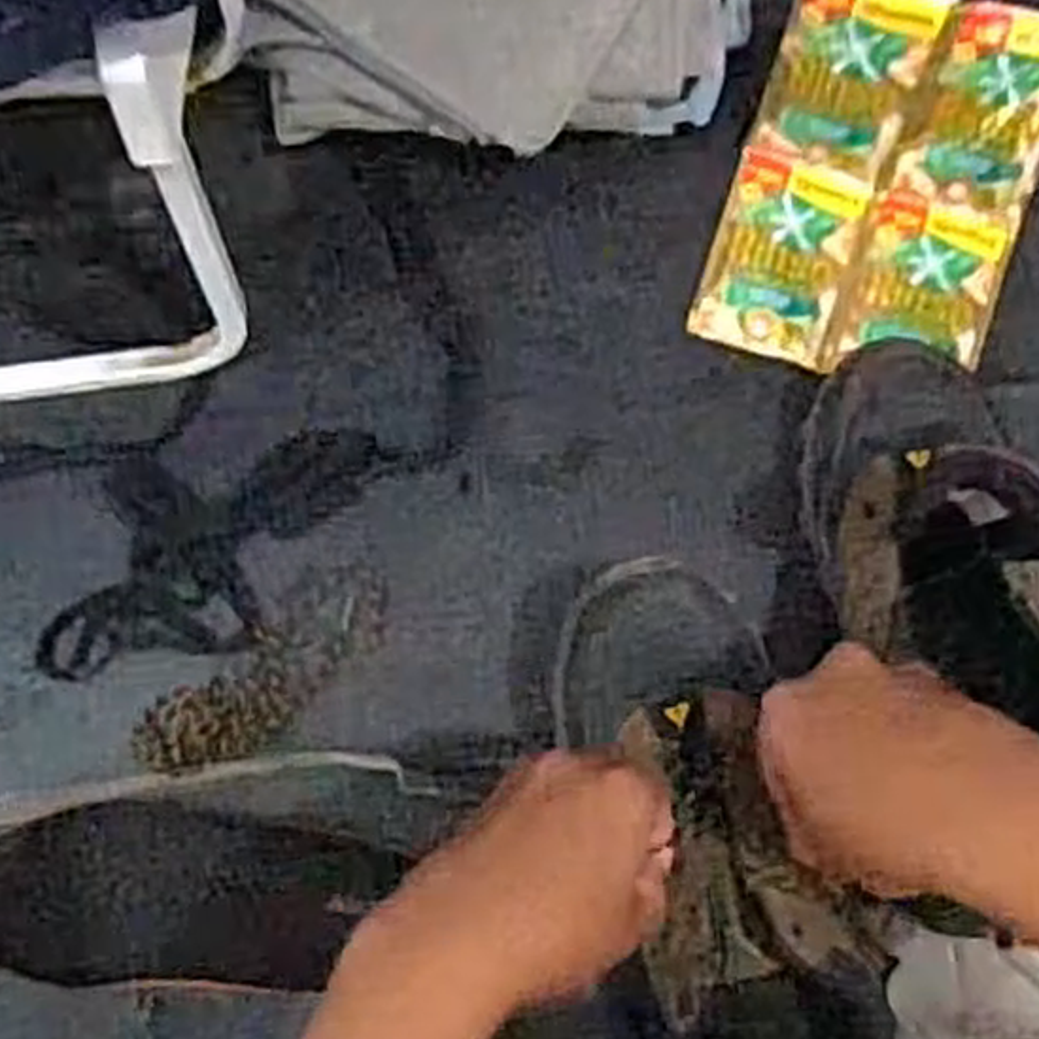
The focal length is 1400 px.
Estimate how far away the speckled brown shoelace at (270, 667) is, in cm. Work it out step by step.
Opposite edges: (149, 770), (383, 581)
Physical span ~ 15.4 cm
Span in the image = sqrt((383 - 149)**2 + (770 - 581)**2) = 301 px
Depth = focal length * physical span / span in the image = 1400 * 15.4 / 301 = 71.6 cm
